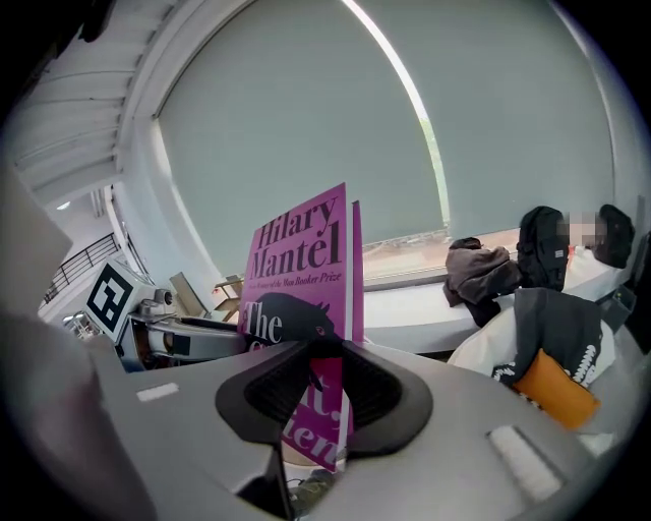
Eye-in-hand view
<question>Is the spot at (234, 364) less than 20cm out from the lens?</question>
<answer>yes</answer>
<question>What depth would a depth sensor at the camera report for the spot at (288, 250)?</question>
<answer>Close to 14.4cm.</answer>
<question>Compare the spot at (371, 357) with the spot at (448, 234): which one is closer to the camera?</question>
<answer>That's the spot at (371, 357).</answer>
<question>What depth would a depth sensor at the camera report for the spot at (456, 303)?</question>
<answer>60.6cm, roughly.</answer>
